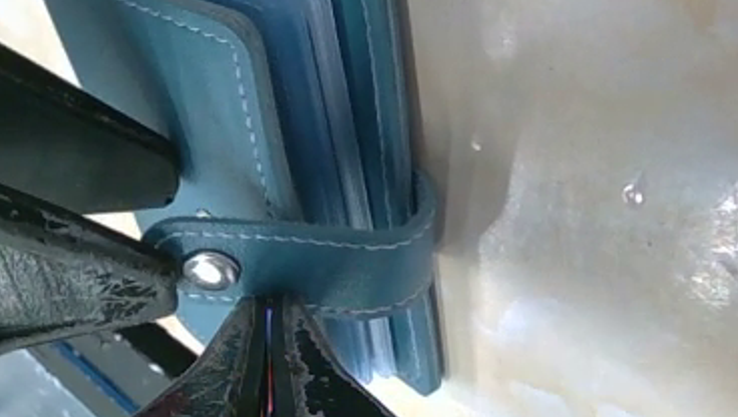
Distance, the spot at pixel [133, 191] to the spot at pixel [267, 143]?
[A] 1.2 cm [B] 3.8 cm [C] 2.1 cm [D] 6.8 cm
[B] 3.8 cm
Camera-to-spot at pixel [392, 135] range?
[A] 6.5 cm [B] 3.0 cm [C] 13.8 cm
[C] 13.8 cm
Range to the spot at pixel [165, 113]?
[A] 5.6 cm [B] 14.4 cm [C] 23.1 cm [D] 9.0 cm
[B] 14.4 cm
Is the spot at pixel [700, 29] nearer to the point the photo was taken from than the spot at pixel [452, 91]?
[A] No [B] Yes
[B] Yes
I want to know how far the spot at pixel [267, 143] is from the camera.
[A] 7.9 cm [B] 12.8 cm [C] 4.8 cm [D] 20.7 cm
[B] 12.8 cm
